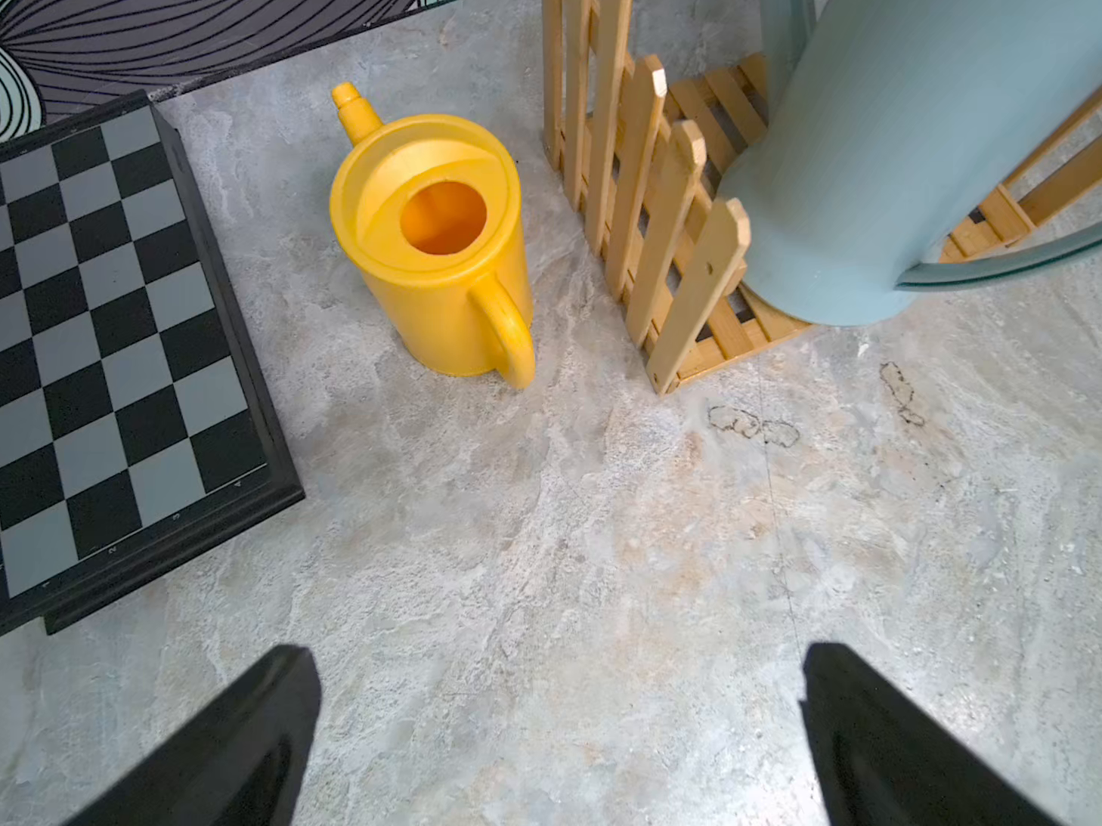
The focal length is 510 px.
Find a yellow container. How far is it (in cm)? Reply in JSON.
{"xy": [427, 185], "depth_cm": 25.4}
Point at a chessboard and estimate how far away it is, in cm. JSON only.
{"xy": [125, 453], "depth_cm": 29.4}
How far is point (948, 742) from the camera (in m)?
0.069
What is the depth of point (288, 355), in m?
0.352
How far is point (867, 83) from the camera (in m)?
0.221
